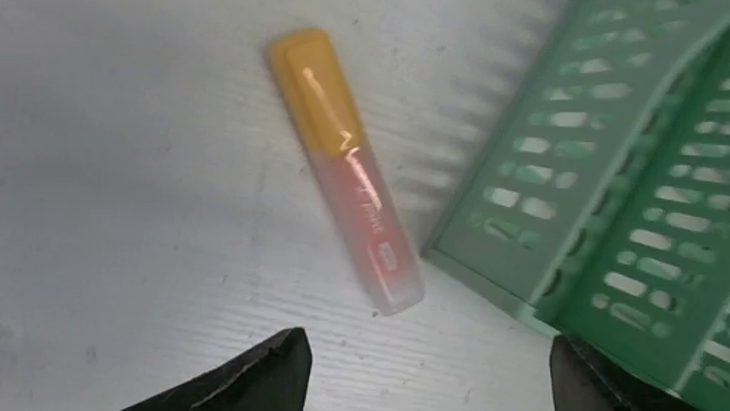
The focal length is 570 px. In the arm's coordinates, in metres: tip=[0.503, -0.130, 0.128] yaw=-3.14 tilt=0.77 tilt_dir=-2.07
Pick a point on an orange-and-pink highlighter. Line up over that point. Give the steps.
Orange-and-pink highlighter: at (347, 174)
Where the gripper would land: (334, 267)
Offset right in the picture ≈ 0.003 m
Offset up in the picture ≈ 0.040 m
Picture right, in the arm's axes = (cos(yaw), sin(yaw)) = (cos(-3.14), sin(-3.14)) = (-1.000, -0.002)
Picture up, in the arm's axes = (-sin(yaw), cos(yaw)) = (0.002, -1.000)
Move = offset right · picture right + offset up · picture up = 0.003 · (-1.000, -0.002) + 0.040 · (0.002, -1.000) = (-0.003, -0.040) m
Target = tip + move = (0.503, -0.130) + (-0.003, -0.040) = (0.500, -0.170) m
Distance to move = √((-0.003)² + (-0.040)²) = 0.040 m
Already lined up (within 0.02 m)? 0.040 ≥ 0.02, so no
